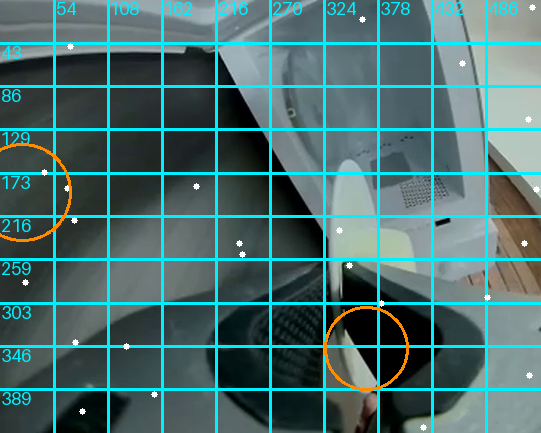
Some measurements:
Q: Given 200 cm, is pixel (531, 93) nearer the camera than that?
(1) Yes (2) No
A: 1
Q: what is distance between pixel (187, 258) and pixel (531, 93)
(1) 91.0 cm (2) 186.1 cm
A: 2
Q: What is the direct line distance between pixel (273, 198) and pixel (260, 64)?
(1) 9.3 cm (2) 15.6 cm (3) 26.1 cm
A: 2
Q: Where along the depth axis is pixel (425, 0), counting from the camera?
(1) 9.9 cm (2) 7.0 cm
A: 1
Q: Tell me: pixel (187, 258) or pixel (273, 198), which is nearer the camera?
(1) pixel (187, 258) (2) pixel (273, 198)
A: 1
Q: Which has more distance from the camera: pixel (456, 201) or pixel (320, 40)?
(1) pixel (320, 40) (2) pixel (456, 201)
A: 1
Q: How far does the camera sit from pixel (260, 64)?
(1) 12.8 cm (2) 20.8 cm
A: 2
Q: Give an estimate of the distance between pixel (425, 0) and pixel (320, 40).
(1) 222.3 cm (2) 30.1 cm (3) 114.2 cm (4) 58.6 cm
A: 2
